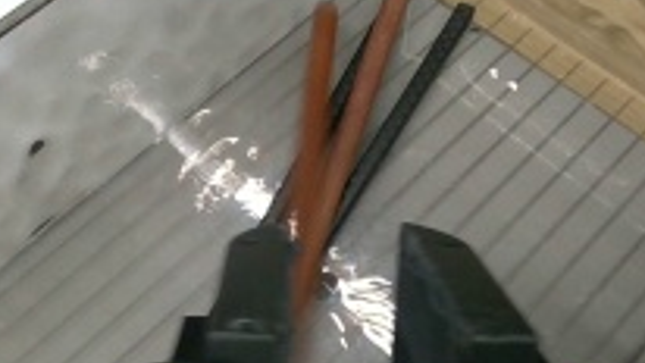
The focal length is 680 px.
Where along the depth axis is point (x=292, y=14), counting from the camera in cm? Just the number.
23.5
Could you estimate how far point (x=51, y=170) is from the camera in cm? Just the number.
19.0
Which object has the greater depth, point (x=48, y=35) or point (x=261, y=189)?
point (x=261, y=189)
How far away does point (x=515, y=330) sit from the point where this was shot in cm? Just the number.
7.6
